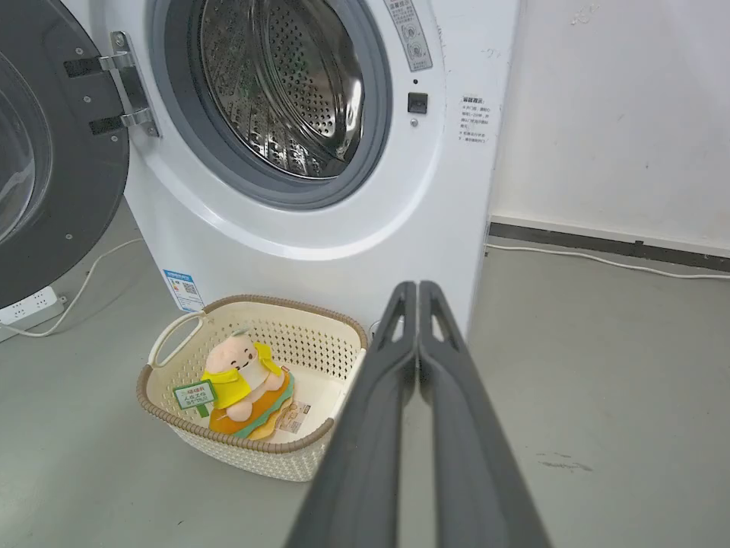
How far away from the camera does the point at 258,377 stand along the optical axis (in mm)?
597

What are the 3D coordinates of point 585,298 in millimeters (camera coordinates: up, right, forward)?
(-54, 523, 833)

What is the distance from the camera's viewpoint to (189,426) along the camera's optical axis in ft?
1.592

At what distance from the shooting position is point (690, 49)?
2.201 ft

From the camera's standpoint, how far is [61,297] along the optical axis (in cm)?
96.7

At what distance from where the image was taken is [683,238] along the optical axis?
0.855 m

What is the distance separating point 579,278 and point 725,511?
55.3 centimetres

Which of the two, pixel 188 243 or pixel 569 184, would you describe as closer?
pixel 188 243

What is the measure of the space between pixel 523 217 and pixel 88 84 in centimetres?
90.4

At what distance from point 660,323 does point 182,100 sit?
0.994m

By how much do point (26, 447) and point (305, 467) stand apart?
498mm

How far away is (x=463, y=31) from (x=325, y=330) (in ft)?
1.514

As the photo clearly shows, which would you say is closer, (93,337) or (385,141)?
(385,141)

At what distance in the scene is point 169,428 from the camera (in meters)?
0.659

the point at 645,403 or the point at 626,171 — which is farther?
the point at 626,171

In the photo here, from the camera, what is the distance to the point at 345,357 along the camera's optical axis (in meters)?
0.655

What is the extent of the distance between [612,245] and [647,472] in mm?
603

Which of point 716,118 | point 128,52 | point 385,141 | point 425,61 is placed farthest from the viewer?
point 716,118

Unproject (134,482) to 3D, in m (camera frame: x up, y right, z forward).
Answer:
(-0.320, -0.352, 0.590)

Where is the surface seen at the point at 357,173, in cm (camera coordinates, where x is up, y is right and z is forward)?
(13.8, -0.8, 52.4)

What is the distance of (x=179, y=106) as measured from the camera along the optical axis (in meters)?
0.575

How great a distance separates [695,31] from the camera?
65.4 cm

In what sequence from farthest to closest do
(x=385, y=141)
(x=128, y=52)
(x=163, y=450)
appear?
(x=163, y=450) > (x=128, y=52) > (x=385, y=141)
